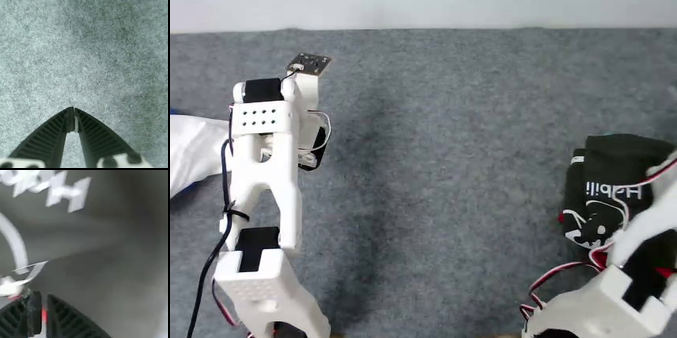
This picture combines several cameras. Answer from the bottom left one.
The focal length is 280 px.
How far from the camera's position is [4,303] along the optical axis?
23.3cm

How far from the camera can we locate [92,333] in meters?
0.102

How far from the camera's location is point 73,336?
10.2 cm

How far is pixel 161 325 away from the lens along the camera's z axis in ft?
0.845

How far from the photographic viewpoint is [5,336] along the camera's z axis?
0.097 meters
